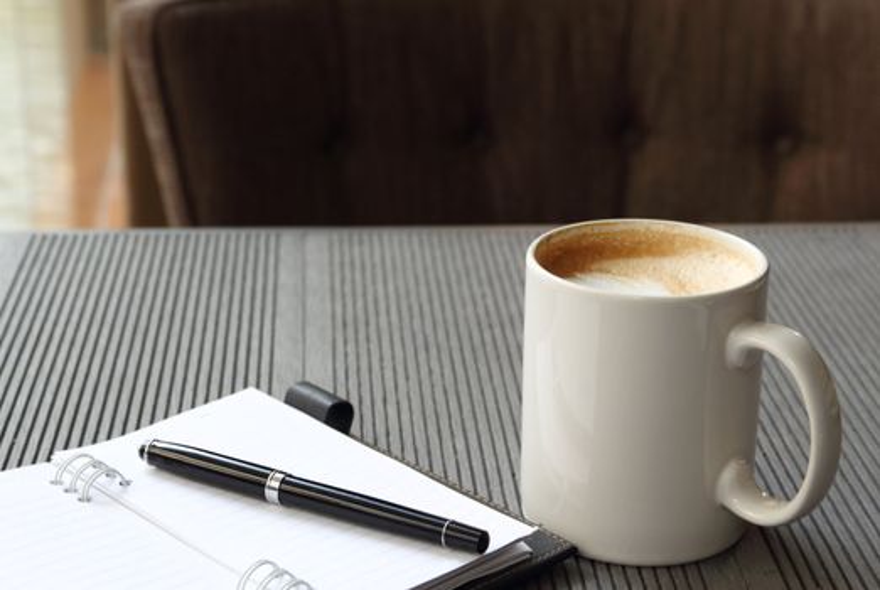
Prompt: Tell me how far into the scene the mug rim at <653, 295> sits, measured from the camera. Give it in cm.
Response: Its depth is about 67.0 centimeters.

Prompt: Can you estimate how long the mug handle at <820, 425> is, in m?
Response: Around 0.063 meters long.

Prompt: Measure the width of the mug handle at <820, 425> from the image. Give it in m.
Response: It measures about 0.036 meters.

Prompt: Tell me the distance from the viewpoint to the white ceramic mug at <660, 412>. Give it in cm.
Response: The depth is 67.8 centimeters.

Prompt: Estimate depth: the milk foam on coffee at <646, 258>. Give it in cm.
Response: Estimated at 73.5 centimeters.

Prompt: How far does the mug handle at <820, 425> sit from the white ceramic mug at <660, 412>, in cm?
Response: That's roughly 5.3 centimeters.

